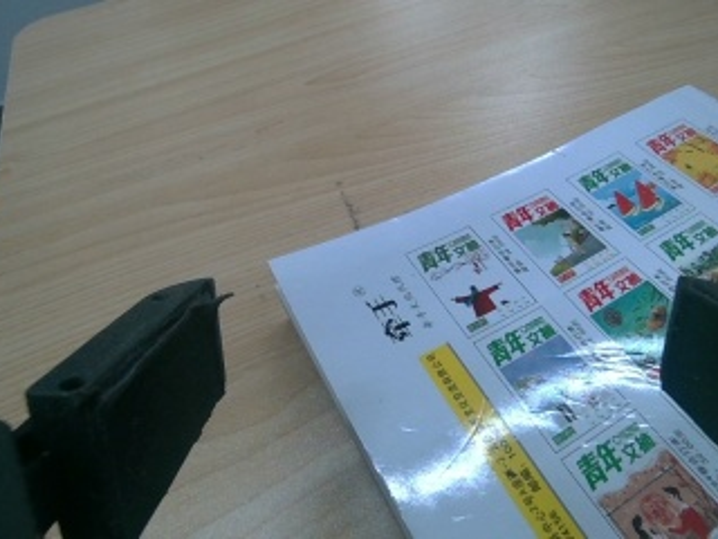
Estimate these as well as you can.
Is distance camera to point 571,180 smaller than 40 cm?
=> yes
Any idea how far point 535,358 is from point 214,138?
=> 18.6 cm
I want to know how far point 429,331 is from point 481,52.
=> 18.2 cm
